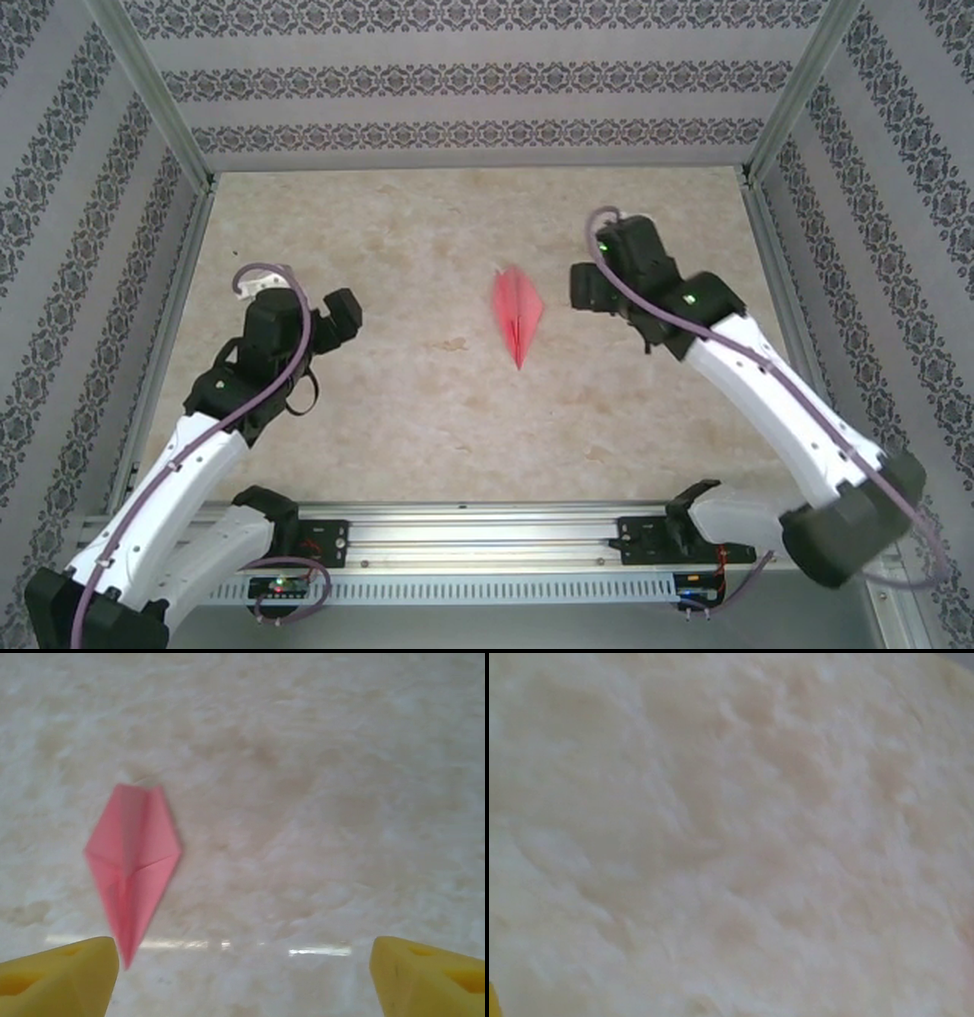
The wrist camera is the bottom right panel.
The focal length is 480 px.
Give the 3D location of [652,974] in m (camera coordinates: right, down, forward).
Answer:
(-0.047, 0.082, 0.286)

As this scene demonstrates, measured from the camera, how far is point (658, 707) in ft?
1.209

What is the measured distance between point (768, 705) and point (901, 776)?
13.6 cm

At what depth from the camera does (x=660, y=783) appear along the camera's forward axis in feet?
1.121

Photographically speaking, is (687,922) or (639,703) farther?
(639,703)

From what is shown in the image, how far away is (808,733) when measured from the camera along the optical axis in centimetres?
41.3

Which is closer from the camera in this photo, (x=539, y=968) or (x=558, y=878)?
(x=539, y=968)

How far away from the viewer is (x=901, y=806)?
0.416m

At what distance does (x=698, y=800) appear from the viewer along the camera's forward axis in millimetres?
347

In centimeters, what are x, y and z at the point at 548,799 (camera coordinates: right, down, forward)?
(-11.7, -2.3, 30.8)

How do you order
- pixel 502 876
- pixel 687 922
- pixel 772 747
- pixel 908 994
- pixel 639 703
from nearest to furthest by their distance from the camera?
pixel 502 876 < pixel 687 922 < pixel 908 994 < pixel 639 703 < pixel 772 747

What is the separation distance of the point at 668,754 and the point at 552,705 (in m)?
0.087

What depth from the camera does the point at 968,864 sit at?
0.415 metres

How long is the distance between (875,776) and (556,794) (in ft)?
0.865

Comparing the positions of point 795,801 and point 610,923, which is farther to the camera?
point 795,801

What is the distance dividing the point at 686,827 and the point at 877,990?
0.174m

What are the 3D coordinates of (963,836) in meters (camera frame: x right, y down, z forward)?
(0.208, 0.001, 0.429)

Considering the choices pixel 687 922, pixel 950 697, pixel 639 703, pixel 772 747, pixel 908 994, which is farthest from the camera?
pixel 950 697

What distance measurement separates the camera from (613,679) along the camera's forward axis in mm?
364

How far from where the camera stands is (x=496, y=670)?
13.11 inches

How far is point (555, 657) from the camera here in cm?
35.5

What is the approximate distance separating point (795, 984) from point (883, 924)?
0.294 feet

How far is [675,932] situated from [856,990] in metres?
0.131
